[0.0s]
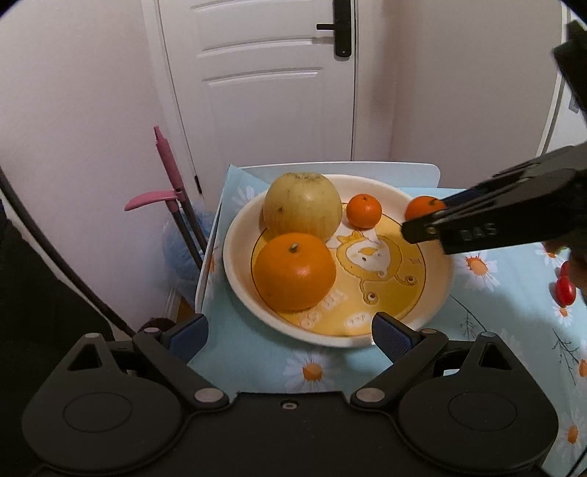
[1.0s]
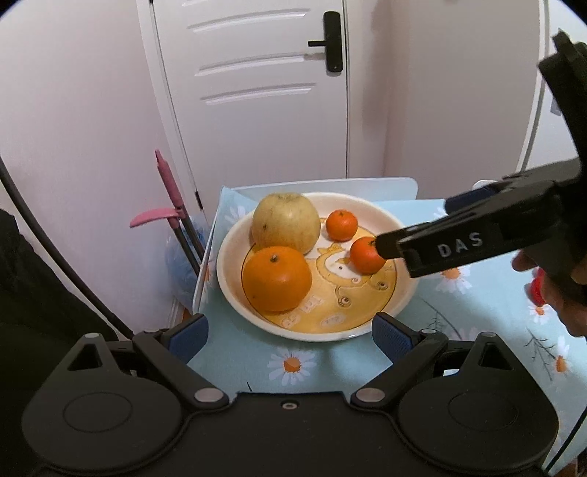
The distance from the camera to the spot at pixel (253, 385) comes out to 20.8 centimeters.
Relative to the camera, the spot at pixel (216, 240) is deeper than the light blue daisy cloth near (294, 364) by 6.1 centimeters.
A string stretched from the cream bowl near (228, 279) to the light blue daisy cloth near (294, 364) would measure 9.8 centimeters.
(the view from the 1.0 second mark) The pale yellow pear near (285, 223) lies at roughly 26.4 centimeters from the camera.
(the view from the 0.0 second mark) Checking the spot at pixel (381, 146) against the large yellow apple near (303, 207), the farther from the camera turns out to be the spot at pixel (381, 146).
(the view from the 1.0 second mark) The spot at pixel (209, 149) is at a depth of 116.5 centimeters.
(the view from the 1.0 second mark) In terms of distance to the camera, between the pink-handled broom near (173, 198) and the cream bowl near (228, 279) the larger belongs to the pink-handled broom.
